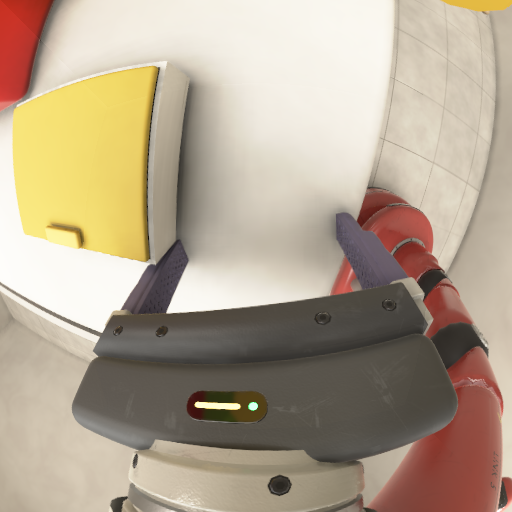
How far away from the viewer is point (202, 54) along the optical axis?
0.094 metres

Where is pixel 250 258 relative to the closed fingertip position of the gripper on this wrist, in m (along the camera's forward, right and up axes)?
(0.009, -0.005, -0.014)

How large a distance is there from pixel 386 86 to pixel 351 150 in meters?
0.059

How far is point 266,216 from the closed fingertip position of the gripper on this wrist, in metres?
0.016

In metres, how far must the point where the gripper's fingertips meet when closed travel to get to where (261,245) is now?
0.007

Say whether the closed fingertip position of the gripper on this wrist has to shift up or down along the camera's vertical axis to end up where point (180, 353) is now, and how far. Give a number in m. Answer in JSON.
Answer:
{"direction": "down", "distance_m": 0.041}

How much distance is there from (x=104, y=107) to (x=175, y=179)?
6.3 centimetres

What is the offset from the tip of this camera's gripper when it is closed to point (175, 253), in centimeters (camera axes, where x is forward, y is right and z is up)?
(-0.9, -5.6, -1.1)

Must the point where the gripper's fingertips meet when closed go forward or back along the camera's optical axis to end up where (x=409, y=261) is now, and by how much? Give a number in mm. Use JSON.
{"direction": "forward", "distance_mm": 385}

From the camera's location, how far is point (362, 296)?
0.061 m

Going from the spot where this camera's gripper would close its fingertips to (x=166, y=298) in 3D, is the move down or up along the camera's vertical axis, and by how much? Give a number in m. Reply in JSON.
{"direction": "down", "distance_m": 0.038}

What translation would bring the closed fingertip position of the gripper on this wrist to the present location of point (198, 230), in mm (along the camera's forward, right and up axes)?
(0, -42, 6)

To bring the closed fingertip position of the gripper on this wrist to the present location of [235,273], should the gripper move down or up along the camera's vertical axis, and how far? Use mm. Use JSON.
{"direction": "down", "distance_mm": 26}

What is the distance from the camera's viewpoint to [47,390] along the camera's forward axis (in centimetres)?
122.1

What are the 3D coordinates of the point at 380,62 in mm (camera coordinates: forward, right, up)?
(88, 82, 127)

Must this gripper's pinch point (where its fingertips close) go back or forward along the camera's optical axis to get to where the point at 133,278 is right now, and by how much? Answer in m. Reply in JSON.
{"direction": "forward", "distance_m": 0.025}

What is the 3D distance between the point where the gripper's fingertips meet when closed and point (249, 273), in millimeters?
31

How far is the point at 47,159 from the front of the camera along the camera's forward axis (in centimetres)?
8.2

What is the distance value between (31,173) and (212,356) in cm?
16.7

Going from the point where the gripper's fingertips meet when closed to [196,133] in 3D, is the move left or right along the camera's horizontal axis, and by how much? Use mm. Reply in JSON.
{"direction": "left", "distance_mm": 39}
